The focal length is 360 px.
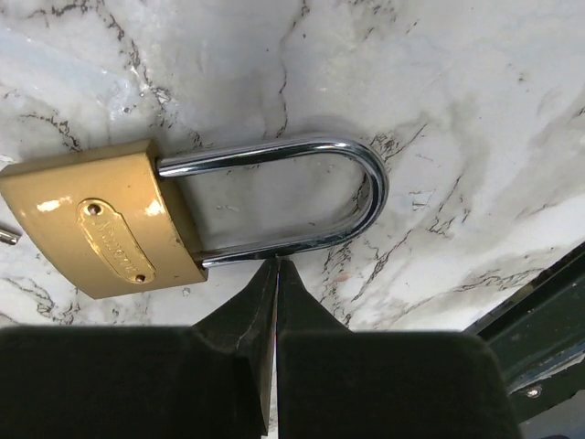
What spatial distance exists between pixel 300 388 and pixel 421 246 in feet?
0.437

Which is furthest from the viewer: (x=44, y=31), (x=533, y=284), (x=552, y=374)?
(x=552, y=374)

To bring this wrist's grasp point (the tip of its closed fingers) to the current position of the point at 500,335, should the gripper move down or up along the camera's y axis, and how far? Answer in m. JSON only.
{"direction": "down", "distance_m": 0.047}

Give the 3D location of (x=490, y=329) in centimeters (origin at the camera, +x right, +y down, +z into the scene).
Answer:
(11.3, 6.1, 20.5)

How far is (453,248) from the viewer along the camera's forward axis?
0.155 m

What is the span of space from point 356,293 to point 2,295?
0.499 ft

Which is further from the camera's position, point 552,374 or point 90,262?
point 552,374

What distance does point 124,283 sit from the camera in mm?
126

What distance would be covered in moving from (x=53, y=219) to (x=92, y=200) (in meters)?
0.014

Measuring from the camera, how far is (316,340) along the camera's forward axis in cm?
3.3

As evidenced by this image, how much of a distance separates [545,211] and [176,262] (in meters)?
0.146

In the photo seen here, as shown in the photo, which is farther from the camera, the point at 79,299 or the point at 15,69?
the point at 79,299

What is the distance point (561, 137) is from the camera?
0.123 metres

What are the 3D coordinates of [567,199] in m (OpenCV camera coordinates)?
(0.109, -0.010, 0.142)

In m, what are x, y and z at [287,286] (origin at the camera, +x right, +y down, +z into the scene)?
(-0.002, 0.019, 0.110)

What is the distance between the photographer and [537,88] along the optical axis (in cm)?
11.0

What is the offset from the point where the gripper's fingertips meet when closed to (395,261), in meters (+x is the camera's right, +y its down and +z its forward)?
(0.050, -0.003, 0.007)

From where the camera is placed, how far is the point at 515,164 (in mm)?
128

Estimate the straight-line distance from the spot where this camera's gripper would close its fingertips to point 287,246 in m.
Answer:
0.014

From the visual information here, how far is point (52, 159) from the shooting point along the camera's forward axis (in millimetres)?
104

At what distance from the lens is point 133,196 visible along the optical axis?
0.104m

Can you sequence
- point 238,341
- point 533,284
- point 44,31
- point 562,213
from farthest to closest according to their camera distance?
point 533,284, point 562,213, point 44,31, point 238,341

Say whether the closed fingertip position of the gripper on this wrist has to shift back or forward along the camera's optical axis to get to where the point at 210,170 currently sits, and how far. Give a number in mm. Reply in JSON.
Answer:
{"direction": "back", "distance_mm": 39}

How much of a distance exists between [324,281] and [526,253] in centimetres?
9.3

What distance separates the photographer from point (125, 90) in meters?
0.100

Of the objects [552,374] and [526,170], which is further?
[552,374]

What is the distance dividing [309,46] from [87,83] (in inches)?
2.44
